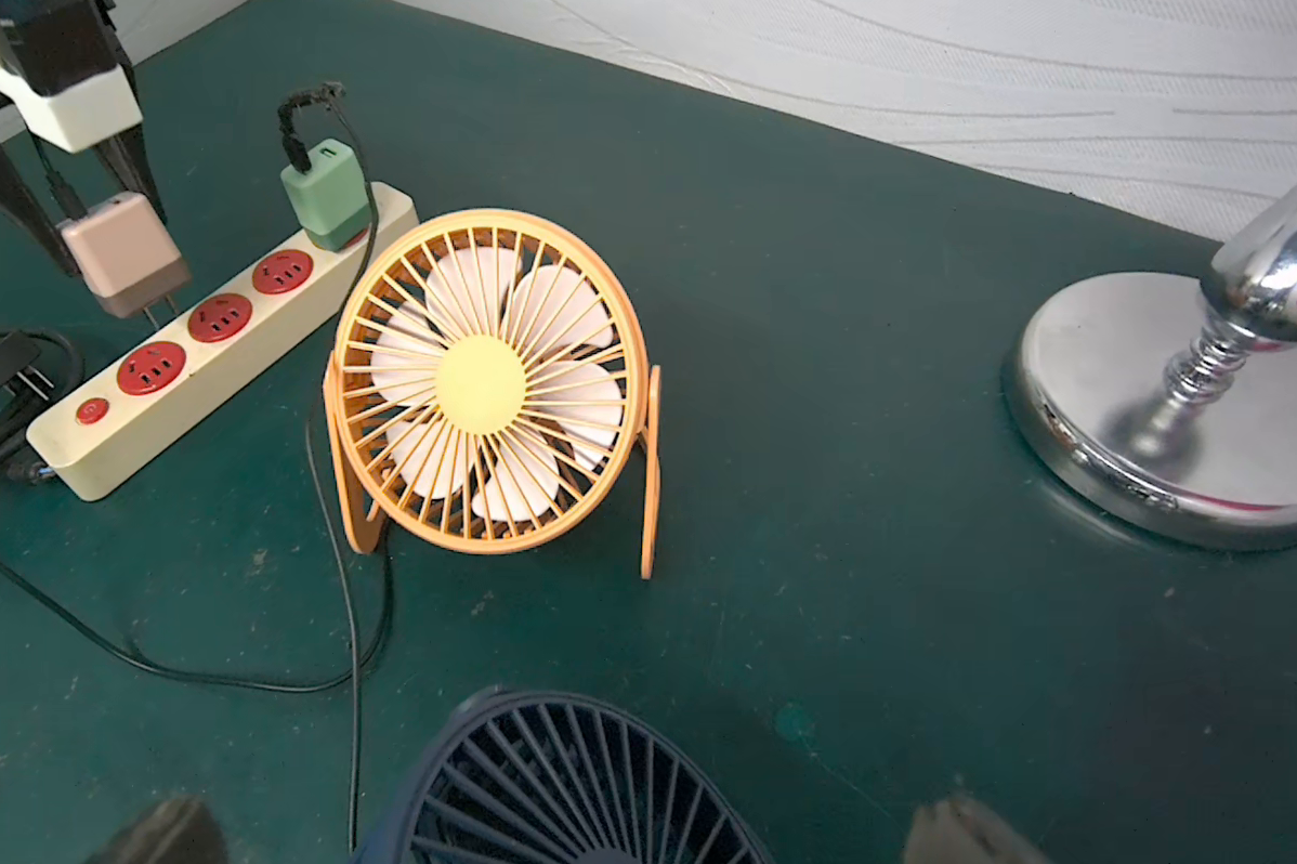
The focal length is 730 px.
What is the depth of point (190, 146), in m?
0.622
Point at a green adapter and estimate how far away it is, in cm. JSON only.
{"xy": [328, 193], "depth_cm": 43.7}
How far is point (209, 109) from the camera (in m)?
0.659
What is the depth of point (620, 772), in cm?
21.9
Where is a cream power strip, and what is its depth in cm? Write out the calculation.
Position in the image: (162, 387)
Opposite edges: (54, 469), (335, 251)
Span in the image = √((335 - 54)² + (469 - 251)²) = 356 px
Actual span ≈ 19.5 cm
Distance from the camera = focal length · actual span / span in the image = 730 · 19.5 / 356 = 40.0 cm
